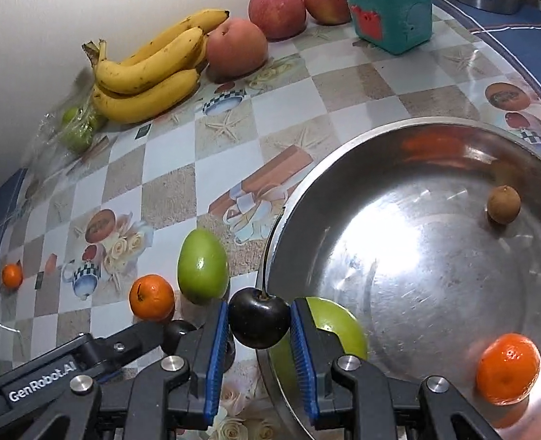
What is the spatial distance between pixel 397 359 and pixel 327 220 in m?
0.10

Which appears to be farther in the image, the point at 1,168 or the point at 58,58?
the point at 1,168

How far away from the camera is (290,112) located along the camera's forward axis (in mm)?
269

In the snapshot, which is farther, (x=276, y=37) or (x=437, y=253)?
(x=276, y=37)

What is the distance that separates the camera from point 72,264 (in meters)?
0.29

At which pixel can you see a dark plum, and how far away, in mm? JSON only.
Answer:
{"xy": [258, 318], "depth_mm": 109}

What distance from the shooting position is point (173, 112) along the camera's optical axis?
34.1cm

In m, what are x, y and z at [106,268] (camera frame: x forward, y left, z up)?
(0.266, 0.165, -0.048)

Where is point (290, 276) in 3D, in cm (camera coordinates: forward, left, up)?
(18.0, -1.2, -3.4)

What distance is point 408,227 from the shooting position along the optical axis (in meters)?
0.19

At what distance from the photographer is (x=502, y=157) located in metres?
0.16

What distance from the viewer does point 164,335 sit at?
0.18 m

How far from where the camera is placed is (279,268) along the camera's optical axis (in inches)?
6.98

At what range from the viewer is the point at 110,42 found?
37.5 centimetres

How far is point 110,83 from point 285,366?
38.0cm

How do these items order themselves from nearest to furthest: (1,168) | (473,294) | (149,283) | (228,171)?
(473,294)
(149,283)
(228,171)
(1,168)

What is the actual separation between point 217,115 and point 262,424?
286 millimetres

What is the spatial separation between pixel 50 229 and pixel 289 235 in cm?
35.4
